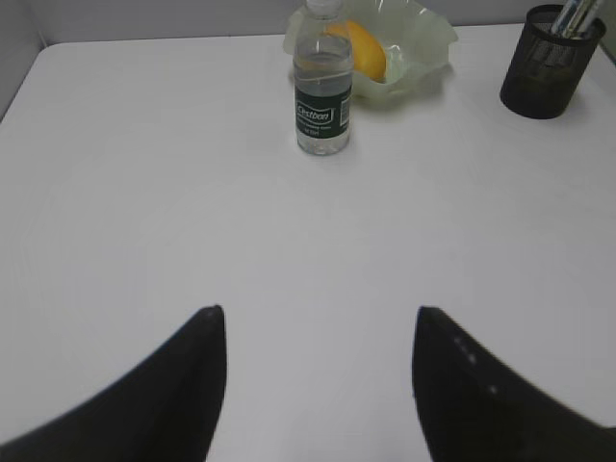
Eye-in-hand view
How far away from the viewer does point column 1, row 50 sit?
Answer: Approx. 573 mm.
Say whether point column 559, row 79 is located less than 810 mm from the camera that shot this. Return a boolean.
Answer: True
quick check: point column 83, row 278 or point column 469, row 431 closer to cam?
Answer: Point column 469, row 431.
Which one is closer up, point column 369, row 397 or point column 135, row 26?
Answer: Point column 369, row 397.
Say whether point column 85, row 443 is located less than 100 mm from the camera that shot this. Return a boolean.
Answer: True
